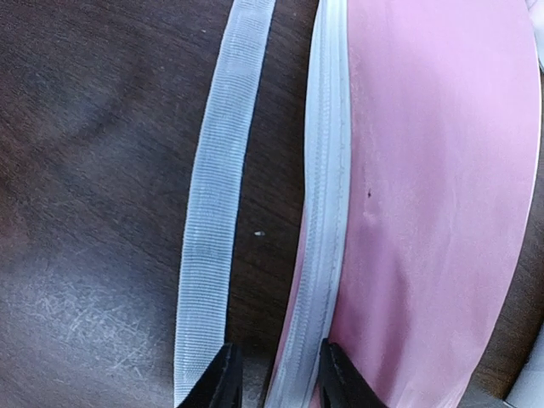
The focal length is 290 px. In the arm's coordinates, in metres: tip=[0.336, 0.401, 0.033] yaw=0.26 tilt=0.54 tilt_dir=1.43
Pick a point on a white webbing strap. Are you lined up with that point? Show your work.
White webbing strap: at (214, 193)
Where the gripper would land: (270, 338)
Error right in the picture ≈ -0.021 m
Error up in the picture ≈ 0.060 m
Picture right, in the arm's axes = (cos(yaw), sin(yaw)) = (cos(0.26), sin(0.26)) = (0.966, 0.257)
Picture up, in the arm's axes = (-sin(yaw), cos(yaw)) = (-0.257, 0.966)
Move = error right × picture right + error up × picture up = -0.021 × (0.966, 0.257) + 0.060 × (-0.257, 0.966) = (-0.036, 0.053) m
New position = tip + move = (0.336, 0.401) + (-0.036, 0.053) = (0.300, 0.454) m
Distance to move = √((-0.036)² + 0.053²) = 0.064 m
Lined up (within 0.02 m)? 0.064 ≥ 0.02, so no
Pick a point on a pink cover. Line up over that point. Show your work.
Pink cover: at (444, 70)
Where the gripper would land: (270, 338)
Error right in the picture ≈ 0.103 m
Error up in the picture ≈ 0.133 m
Picture right, in the arm's axes = (cos(yaw), sin(yaw)) = (cos(0.26), sin(0.26)) = (0.966, 0.257)
Picture up, in the arm's axes = (-sin(yaw), cos(yaw)) = (-0.257, 0.966)
Move = error right × picture right + error up × picture up = 0.103 × (0.966, 0.257) + 0.133 × (-0.257, 0.966) = (0.065, 0.155) m
New position = tip + move = (0.336, 0.401) + (0.065, 0.155) = (0.401, 0.556) m
Distance to move = √(0.065² + 0.155²) = 0.168 m
Lined up before the move (within 0.02 m)? 0.168 ≥ 0.02, so no
